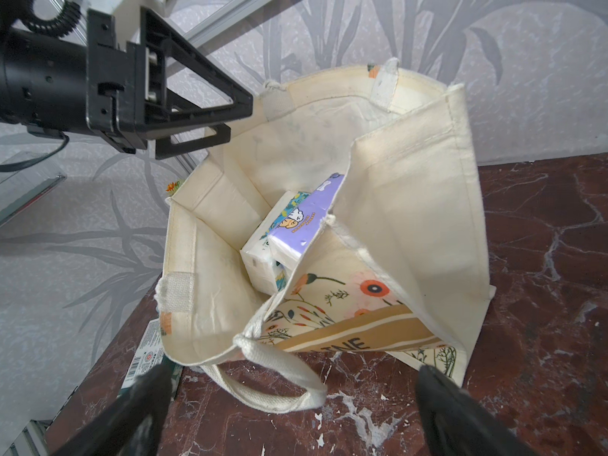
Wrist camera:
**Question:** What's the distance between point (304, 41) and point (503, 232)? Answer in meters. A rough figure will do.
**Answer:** 0.46 meters

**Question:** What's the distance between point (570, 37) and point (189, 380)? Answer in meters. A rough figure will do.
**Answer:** 0.77 meters

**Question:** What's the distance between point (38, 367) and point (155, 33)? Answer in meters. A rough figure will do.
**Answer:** 0.80 meters

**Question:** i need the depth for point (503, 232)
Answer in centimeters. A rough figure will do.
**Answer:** 41 centimeters

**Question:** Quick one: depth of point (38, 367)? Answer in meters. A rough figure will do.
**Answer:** 0.57 meters

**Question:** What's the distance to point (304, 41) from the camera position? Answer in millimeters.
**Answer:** 494 millimeters

